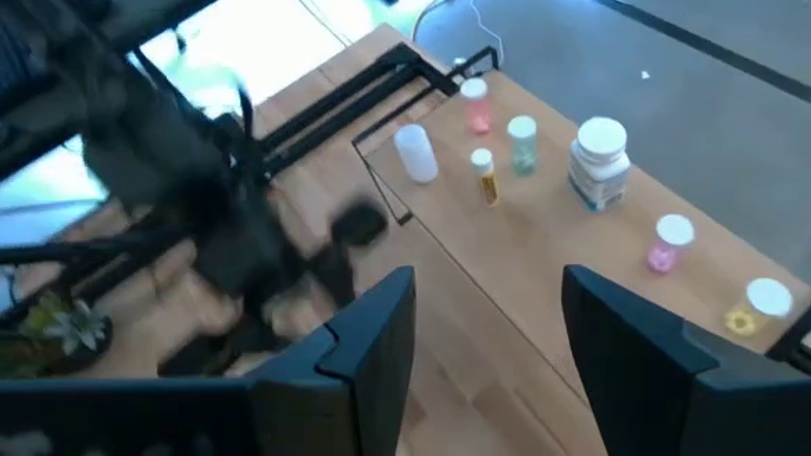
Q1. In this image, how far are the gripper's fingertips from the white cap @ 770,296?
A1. Around 0.284 metres, I'd say.

